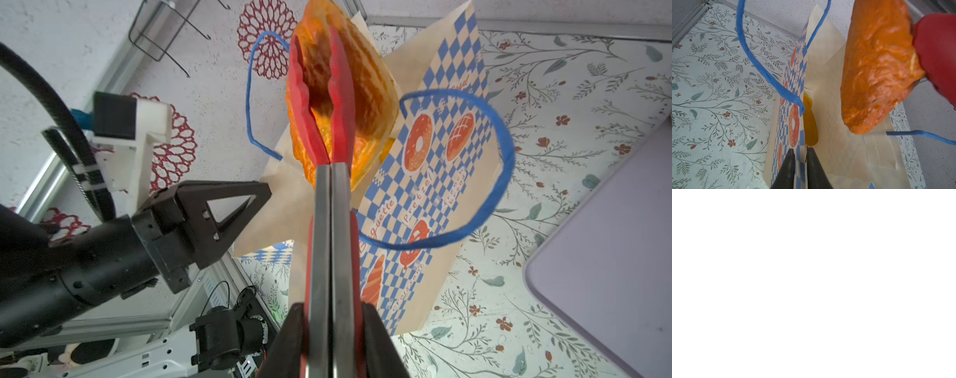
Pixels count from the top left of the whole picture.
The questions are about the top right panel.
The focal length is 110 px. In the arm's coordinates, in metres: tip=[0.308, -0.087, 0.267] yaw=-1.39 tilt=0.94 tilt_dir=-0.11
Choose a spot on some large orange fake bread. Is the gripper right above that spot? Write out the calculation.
Large orange fake bread: pixel (878, 68)
Going straight down, the gripper lands at: (801, 154)
Offset right in the picture ~ 0.044 m
Offset up in the picture ~ 0.060 m
Picture right, in the arm's axes = (cos(yaw), sin(yaw)) = (cos(-1.39), sin(-1.39)) = (0.180, -0.984)
Picture up, in the arm's axes = (-sin(yaw), cos(yaw)) = (0.984, 0.180)
Move = offset right * picture right + offset up * picture up = 0.044 * (0.180, -0.984) + 0.060 * (0.984, 0.180) = (0.067, -0.032) m
New position = tip + move = (0.308, -0.087) + (0.067, -0.032) = (0.375, -0.119) m
Length of the move = sqrt(0.067**2 + (-0.032)**2) = 0.074 m
Lined up (within 0.02 m)? 0.074 >= 0.02, so no
